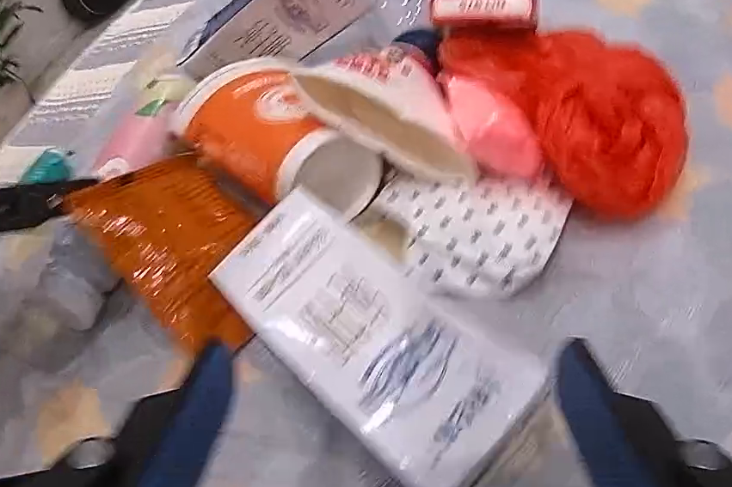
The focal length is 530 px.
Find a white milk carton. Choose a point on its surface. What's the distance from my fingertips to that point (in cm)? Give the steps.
Where the fingertips would meet: at (405, 363), depth: about 12.9 cm
White milk carton: at (379, 343), depth: about 17.3 cm
Forward = object depth - fingertip depth = 17.3 - 12.9 = 4.4 cm
Right of the fingertips: about -0.8 cm
Down from the fingertips: about 0.5 cm
Straight-line distance = sqrt(forward^2 + right^2 + down^2) = sqrt(4.4^2 + (-0.8)^2 + 0.5^2) = 4.5 cm
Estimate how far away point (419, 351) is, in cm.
16.7
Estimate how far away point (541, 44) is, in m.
0.273
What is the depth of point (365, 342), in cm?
17.4
